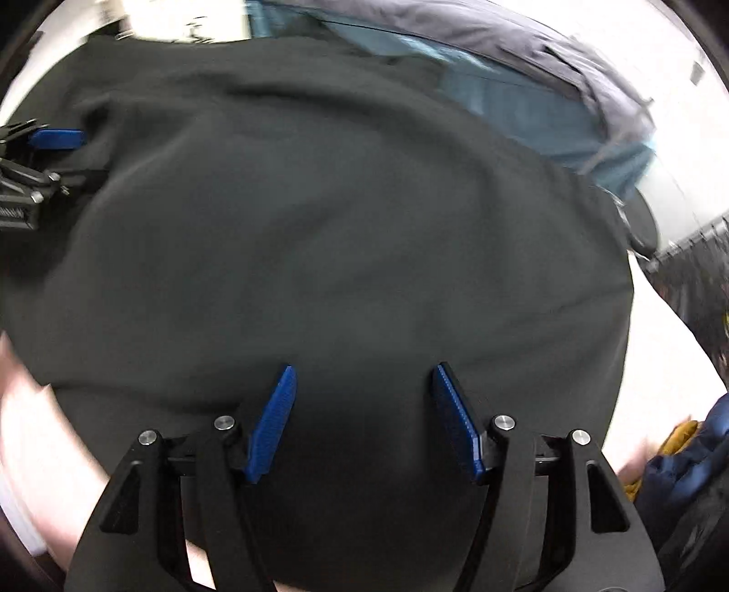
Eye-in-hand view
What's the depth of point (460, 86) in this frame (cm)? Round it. The depth is 56 cm.
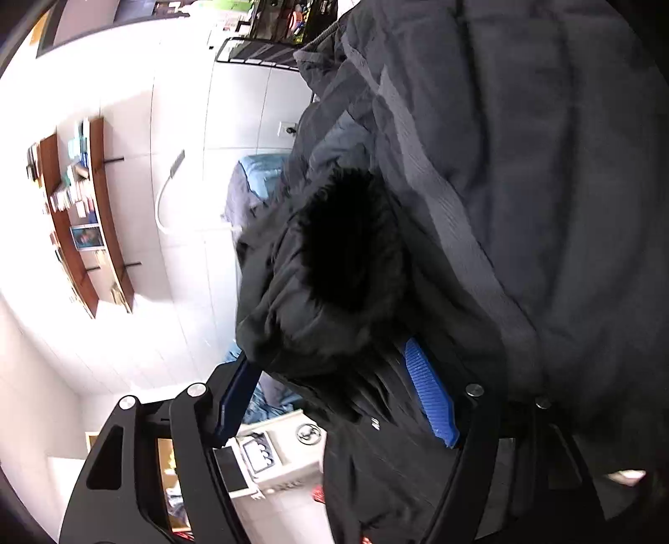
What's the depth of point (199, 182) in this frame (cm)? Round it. The depth is 128 cm.
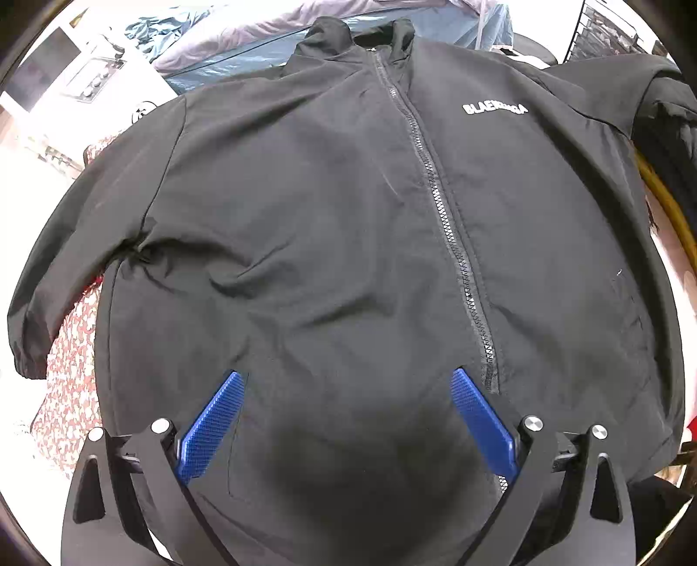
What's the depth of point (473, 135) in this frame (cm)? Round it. The depth is 23 cm.
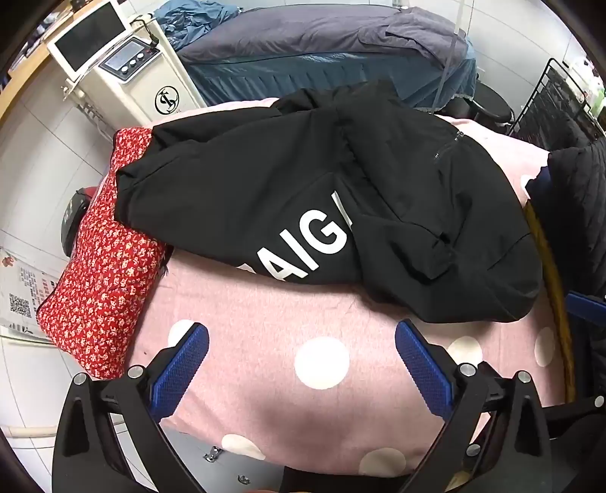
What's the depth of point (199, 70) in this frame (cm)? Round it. The depth is 93 cm.
